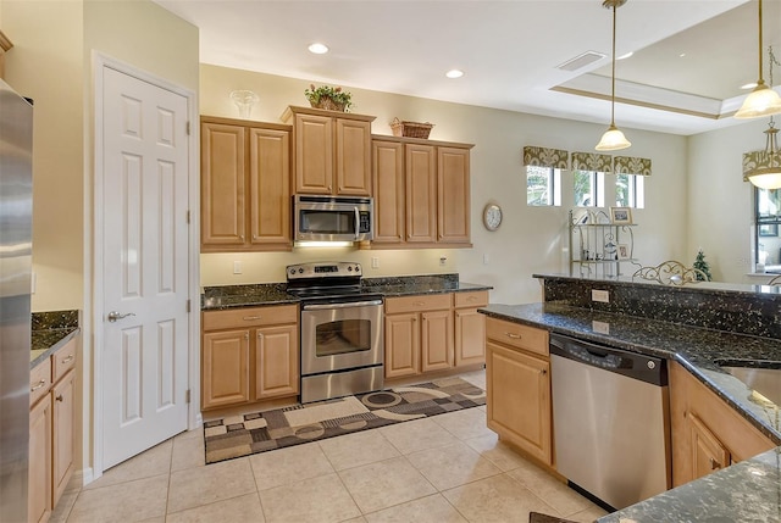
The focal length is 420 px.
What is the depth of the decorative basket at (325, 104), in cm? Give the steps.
Opposite edges: (308, 101), (346, 106)
True size ~ 34.9 cm
Size in the image = sqrt((346 - 308)**2 + (106 - 101)**2) = 38 px
Depth = focal length * true size / size in the image = 420 * 34.9 / 38 = 385.7 cm
